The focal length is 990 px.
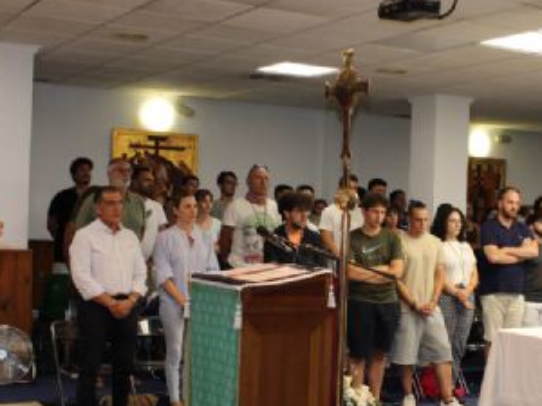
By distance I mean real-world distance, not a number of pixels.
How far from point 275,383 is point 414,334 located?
293cm

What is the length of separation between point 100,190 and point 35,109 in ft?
21.0

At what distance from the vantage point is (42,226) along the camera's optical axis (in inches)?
487

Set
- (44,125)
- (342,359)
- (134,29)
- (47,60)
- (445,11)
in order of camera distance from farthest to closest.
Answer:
(44,125), (47,60), (134,29), (445,11), (342,359)

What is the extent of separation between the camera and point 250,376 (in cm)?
420

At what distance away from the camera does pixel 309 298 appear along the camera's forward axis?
4.39 m

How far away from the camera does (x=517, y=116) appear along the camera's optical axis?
1357 cm

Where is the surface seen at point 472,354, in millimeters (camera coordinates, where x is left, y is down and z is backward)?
(-1877, 1416, -9061)

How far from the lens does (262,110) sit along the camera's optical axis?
44.7 ft

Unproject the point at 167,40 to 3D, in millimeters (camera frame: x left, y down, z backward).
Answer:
(906, -1431, -8881)

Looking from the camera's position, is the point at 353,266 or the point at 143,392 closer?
the point at 353,266

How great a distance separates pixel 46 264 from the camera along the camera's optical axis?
34.2ft

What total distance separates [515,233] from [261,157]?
633 centimetres

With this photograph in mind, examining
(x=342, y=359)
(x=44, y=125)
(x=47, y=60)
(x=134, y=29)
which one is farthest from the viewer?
(x=44, y=125)

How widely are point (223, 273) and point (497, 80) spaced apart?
20.9 feet

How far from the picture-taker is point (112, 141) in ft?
41.4

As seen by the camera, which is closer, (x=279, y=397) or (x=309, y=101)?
(x=279, y=397)

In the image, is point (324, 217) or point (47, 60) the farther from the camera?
point (47, 60)

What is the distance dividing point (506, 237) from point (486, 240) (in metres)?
0.16

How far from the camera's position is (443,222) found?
25.2 feet

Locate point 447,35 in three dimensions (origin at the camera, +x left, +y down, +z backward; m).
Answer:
(-1.41, -1.35, -7.87)

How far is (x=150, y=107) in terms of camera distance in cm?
1286

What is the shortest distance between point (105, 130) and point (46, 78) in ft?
3.67
